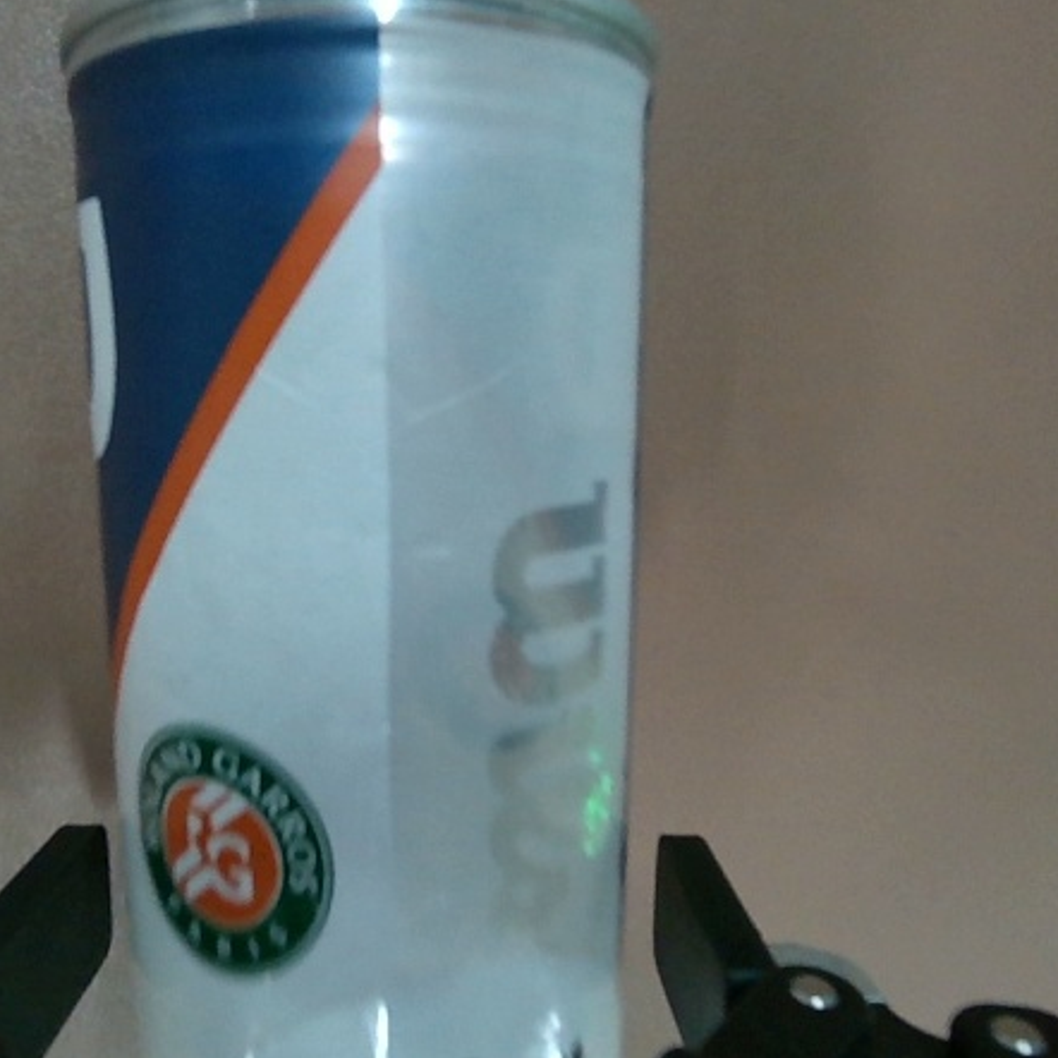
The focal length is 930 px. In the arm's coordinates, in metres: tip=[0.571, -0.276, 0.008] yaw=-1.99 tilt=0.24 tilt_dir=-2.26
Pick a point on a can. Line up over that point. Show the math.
Can: pixel (365, 166)
Where the gripper would land: (370, 843)
Error right in the picture ≈ -0.009 m
Error up in the picture ≈ 0.109 m
Picture right, in the arm's axes = (cos(yaw), sin(yaw)) = (cos(-1.99), sin(-1.99)) = (-0.407, -0.913)
Picture up, in the arm's axes = (-sin(yaw), cos(yaw)) = (0.913, -0.407)
Move = error right × picture right + error up × picture up = -0.009 × (-0.407, -0.913) + 0.109 × (0.913, -0.407) = (0.103, -0.036) m
Target = tip + move = (0.571, -0.276) + (0.103, -0.036) = (0.674, -0.312) m
Length of the move = √(0.103² + (-0.036)²) = 0.109 m
Lined up already (within 0.02 m)? 0.109 ≥ 0.02, so no
